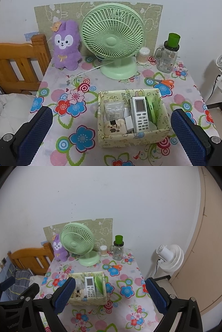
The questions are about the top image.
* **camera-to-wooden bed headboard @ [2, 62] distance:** 702 mm
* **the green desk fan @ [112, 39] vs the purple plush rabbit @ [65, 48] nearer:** the green desk fan
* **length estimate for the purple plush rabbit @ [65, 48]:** 227 mm
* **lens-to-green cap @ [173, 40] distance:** 546 mm
